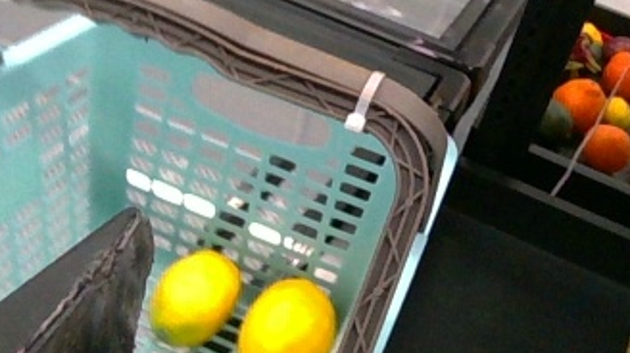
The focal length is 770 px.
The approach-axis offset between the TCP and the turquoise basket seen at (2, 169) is 30.3 centimeters.
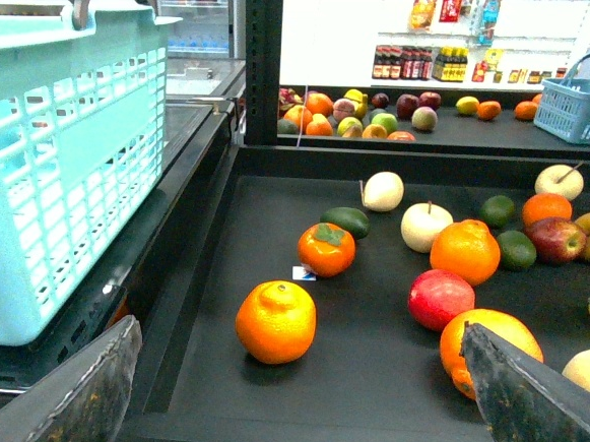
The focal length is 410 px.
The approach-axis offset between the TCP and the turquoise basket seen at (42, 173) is 17.7 centimeters.
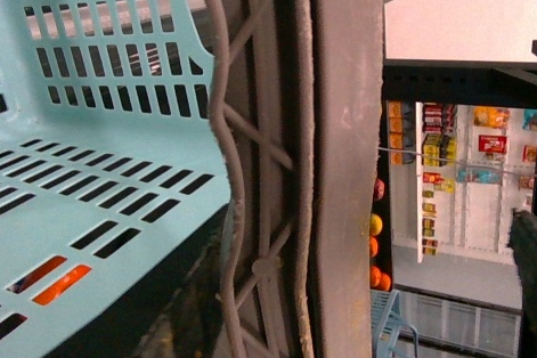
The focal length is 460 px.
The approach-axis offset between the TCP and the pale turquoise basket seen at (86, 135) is 19.8 centimeters.
